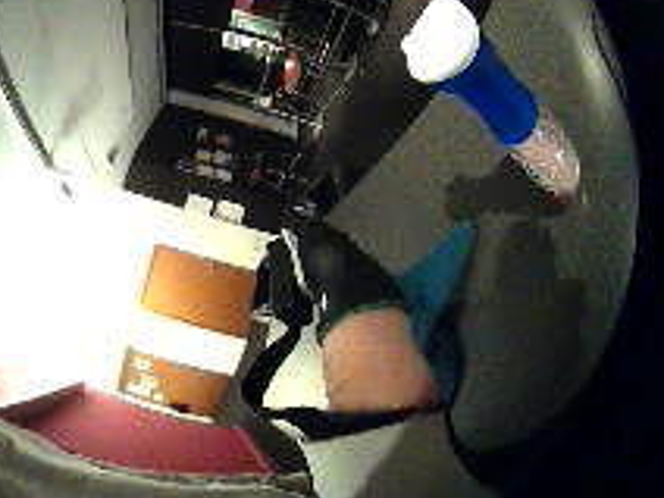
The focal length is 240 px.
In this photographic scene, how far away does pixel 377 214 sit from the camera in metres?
0.598

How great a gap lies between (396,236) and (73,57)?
295.7 cm

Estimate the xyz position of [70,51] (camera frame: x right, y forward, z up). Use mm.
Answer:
(-2196, 766, 1761)

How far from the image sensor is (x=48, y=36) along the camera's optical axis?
445 millimetres

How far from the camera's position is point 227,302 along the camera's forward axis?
167.87 inches

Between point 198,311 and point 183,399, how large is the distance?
1.875 metres

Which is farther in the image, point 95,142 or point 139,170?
point 139,170

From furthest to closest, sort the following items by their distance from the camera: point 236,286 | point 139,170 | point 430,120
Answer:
point 236,286 → point 139,170 → point 430,120

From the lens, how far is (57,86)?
0.831 m

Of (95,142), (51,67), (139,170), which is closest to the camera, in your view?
(51,67)

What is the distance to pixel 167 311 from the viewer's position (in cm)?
375.5

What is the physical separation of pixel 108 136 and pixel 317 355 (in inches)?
144.29

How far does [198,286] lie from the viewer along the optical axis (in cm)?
400.9

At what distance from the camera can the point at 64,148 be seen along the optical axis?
127.6cm

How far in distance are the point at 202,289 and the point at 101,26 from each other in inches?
173.58

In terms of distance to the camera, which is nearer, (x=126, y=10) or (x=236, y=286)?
(x=126, y=10)

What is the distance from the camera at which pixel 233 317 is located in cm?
432.8

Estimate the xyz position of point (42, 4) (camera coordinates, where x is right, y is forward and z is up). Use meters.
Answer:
(-1.913, 0.205, 1.781)

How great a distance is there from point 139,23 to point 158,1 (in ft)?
2.000

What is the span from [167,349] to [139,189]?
3081 millimetres

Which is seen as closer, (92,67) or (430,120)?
(430,120)

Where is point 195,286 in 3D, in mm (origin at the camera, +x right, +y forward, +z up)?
(-2362, 3981, -792)

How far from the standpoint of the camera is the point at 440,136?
446mm
